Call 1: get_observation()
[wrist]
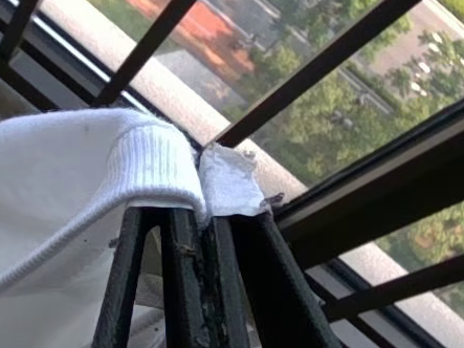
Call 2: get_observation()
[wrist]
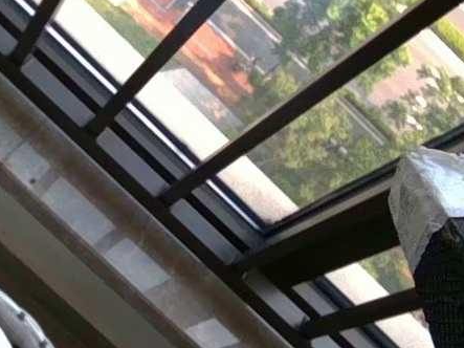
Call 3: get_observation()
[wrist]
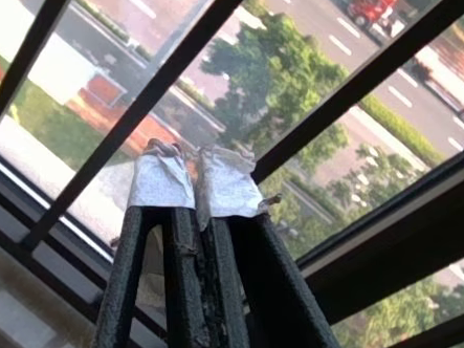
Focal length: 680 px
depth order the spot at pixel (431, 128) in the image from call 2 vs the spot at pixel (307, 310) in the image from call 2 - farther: the spot at pixel (307, 310) in the image from call 2
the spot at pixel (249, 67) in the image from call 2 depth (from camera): 61 cm
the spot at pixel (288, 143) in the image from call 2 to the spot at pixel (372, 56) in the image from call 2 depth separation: 15 cm
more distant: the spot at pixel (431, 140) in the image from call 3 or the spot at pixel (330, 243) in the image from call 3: the spot at pixel (330, 243) in the image from call 3
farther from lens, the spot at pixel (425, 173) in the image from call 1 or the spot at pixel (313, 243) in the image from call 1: the spot at pixel (313, 243) in the image from call 1
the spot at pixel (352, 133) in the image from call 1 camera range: 65 cm
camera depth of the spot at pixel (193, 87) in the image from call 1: 64 cm
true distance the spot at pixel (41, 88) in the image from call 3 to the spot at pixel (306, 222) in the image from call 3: 29 cm
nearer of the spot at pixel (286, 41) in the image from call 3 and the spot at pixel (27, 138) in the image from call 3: the spot at pixel (286, 41) in the image from call 3
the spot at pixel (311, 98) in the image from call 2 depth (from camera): 59 cm
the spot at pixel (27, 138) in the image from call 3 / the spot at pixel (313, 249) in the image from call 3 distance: 32 cm
